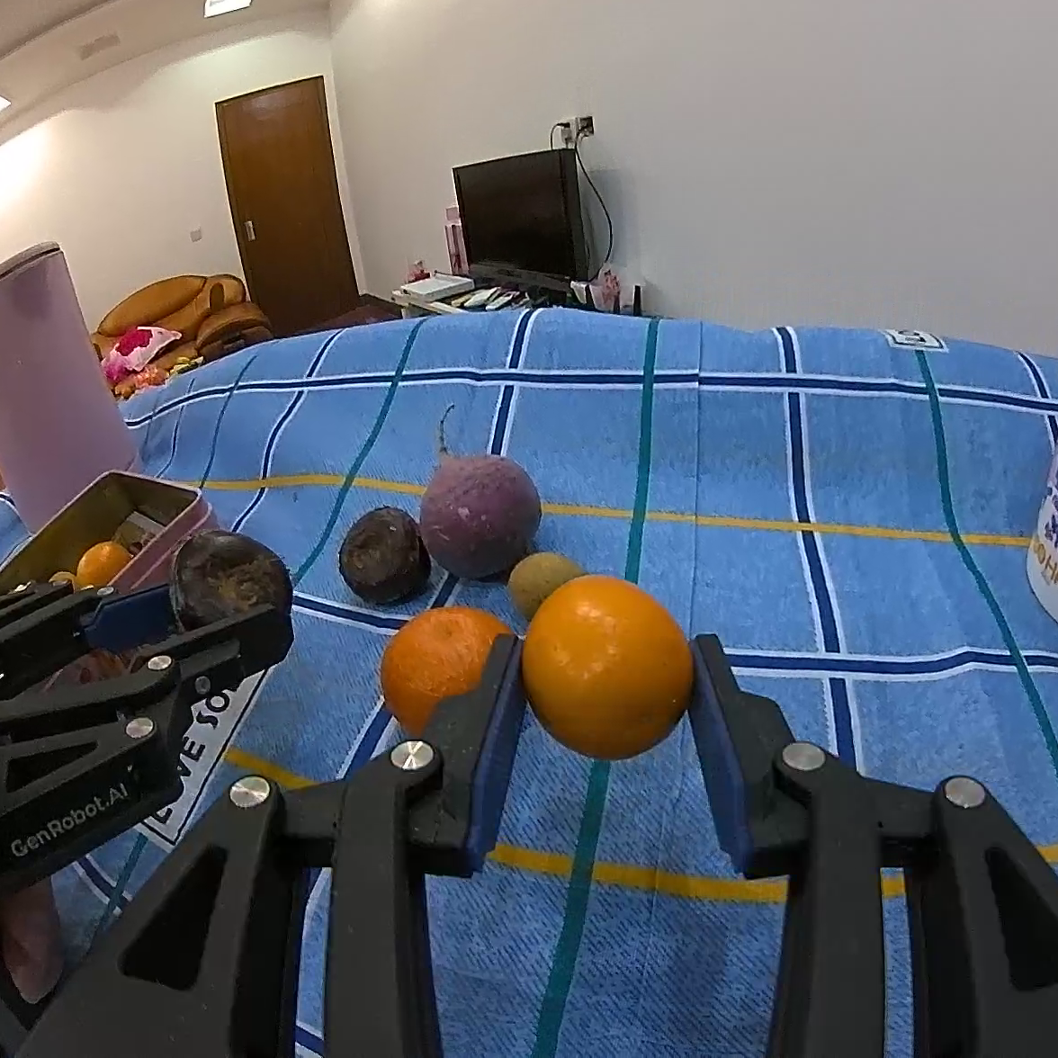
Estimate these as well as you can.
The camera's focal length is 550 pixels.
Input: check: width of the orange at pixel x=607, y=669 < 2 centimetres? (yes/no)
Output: no
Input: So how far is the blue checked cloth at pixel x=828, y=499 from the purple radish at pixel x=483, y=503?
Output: 15.8 centimetres
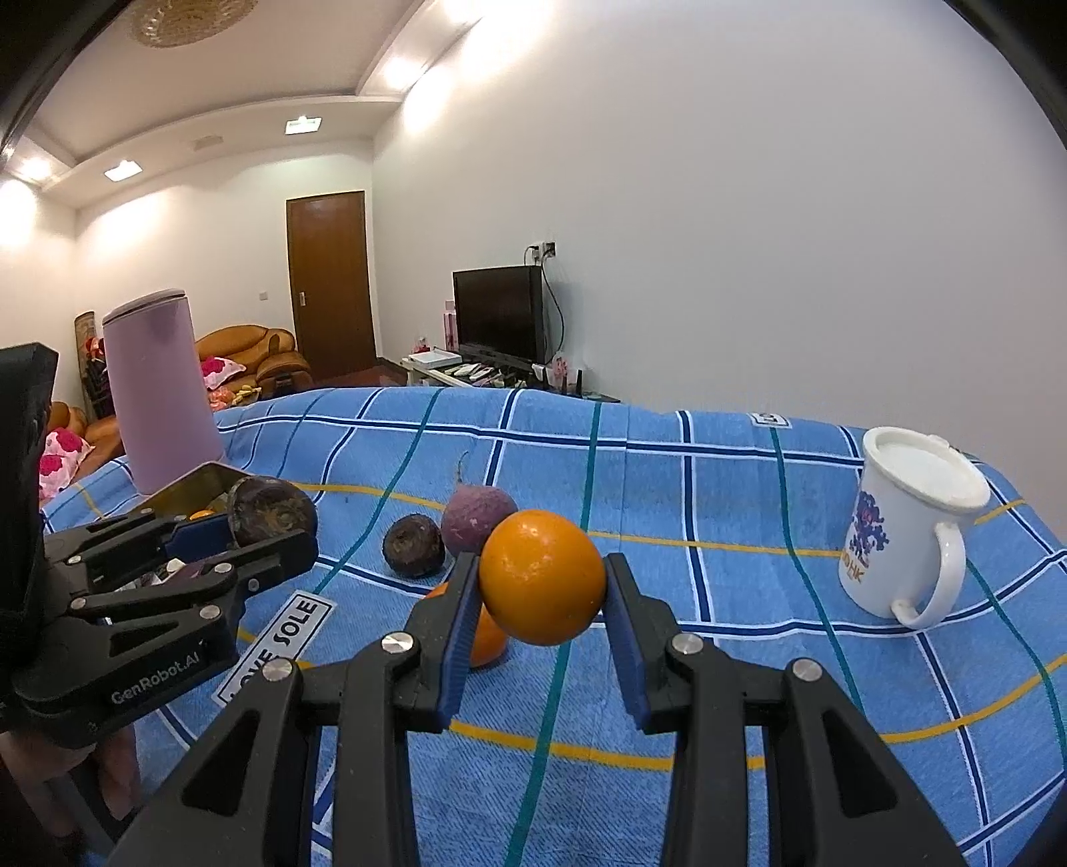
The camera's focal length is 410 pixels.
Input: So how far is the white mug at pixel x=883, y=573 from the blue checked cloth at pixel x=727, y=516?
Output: 12.7 centimetres
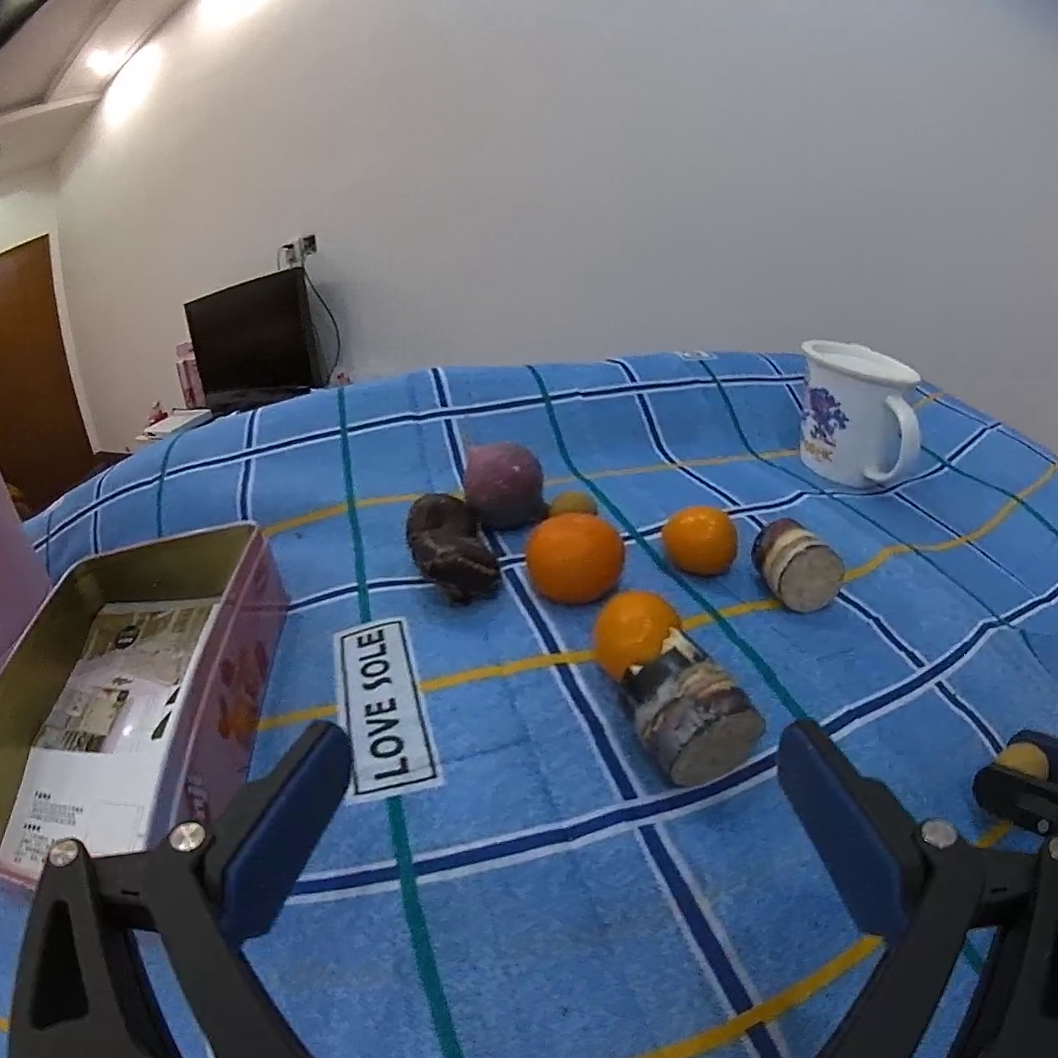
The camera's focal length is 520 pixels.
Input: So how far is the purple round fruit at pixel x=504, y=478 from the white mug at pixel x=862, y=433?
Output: 26.2 centimetres
